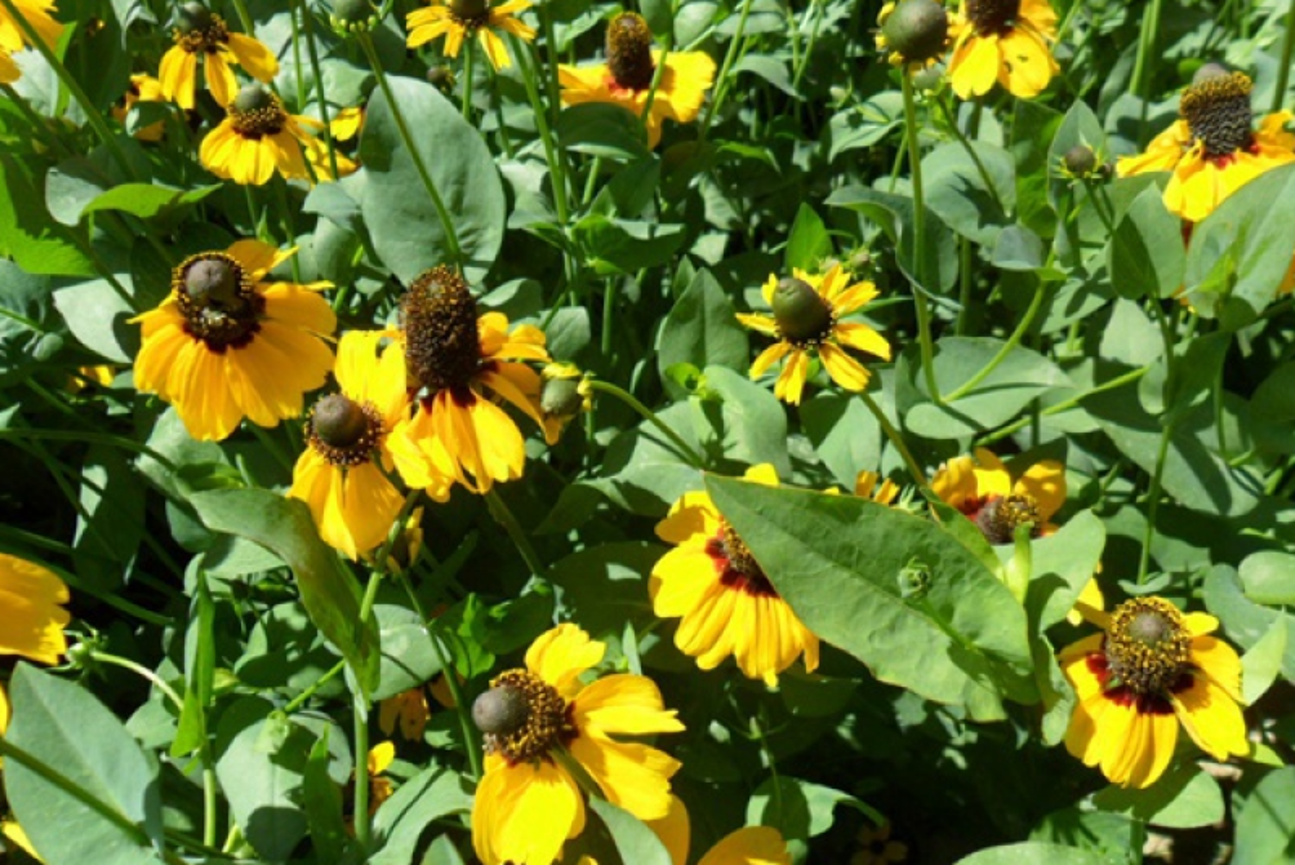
Checking: how far is the green leaf located at column 878, row 592 from my camera right now, in mm? Leave out the unit.
437
Checking: how far is the yellow flower located at column 463, row 389 from my camera right now, in mm? Leave out the unit.
470
Checking: how far is the brown flower center located at column 441, row 331 from my camera right now, in mm? Leave out the unit.
462
Checking: how far is pixel column 734, row 698 from my camera right now, in mm? Leave out the unit.
532
Checking: how far is pixel column 245, row 329 from my camera right now, in mm? Leave out the unit.
476
